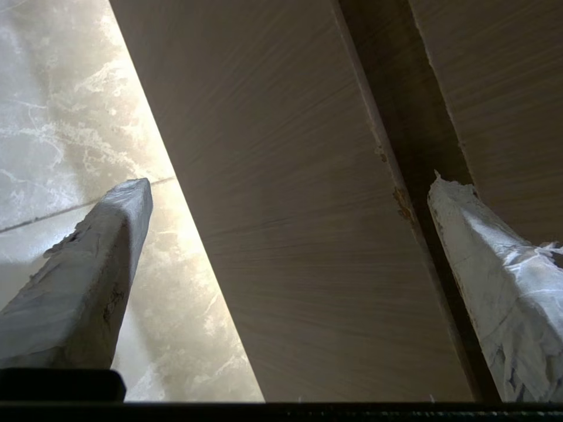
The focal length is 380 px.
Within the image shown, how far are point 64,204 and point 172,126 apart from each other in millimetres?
256

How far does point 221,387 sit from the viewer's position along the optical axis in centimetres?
56.7

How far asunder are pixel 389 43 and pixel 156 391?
0.532 m

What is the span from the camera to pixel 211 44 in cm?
24.6

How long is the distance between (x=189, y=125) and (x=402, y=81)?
20.1cm

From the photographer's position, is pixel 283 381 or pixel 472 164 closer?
pixel 472 164

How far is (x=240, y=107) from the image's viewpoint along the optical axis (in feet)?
0.800

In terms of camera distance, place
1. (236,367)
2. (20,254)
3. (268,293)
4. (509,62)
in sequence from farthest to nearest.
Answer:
(236,367) > (20,254) > (268,293) > (509,62)

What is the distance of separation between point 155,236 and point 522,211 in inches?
19.65

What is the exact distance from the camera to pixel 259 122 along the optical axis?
23.3 cm

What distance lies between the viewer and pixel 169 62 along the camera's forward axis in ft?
0.984

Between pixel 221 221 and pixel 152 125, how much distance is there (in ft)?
1.063

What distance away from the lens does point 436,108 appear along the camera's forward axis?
5.88 inches

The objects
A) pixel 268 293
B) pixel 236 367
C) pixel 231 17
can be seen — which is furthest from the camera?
pixel 236 367

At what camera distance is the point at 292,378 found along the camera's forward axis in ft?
1.057

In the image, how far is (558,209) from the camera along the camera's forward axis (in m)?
0.123

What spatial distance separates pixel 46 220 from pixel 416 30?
0.498 meters

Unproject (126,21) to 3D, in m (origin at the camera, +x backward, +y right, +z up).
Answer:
(-0.342, -0.145, 0.177)

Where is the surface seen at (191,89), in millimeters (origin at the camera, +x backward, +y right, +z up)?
(-287, -70, 94)

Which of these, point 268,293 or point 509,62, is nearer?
point 509,62

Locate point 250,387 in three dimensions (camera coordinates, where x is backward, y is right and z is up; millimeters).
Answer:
(-596, -51, -282)

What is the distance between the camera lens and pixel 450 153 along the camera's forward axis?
0.152 metres
